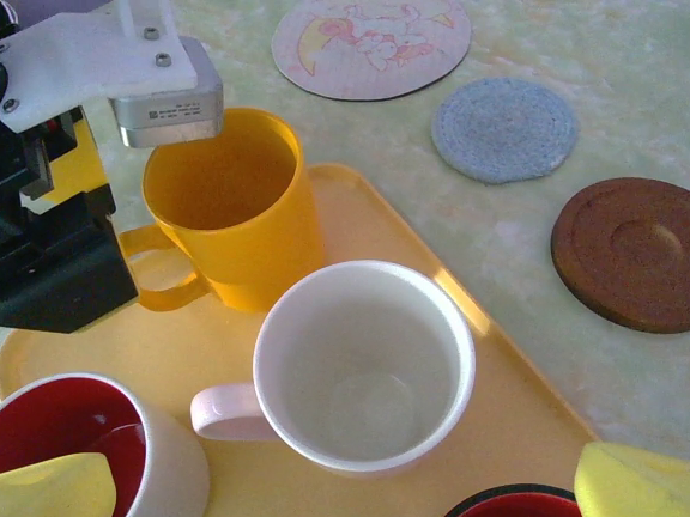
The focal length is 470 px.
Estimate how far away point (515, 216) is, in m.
0.318
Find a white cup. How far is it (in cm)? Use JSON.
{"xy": [364, 364], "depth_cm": 25.7}
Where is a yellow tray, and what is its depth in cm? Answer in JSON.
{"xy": [282, 515], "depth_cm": 24.1}
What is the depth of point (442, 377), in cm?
20.6
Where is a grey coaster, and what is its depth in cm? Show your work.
Position in the image: (503, 131)
Edges: (433, 131), (577, 131)
Span in the image = 577 - 433 = 144 px
Physical span ≈ 10.5 cm
Depth = focal length × physical span / span in the image = 470 × 10.5 / 144 = 34.3 cm
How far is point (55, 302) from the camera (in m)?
0.184
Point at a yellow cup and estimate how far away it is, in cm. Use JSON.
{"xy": [229, 196], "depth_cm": 28.8}
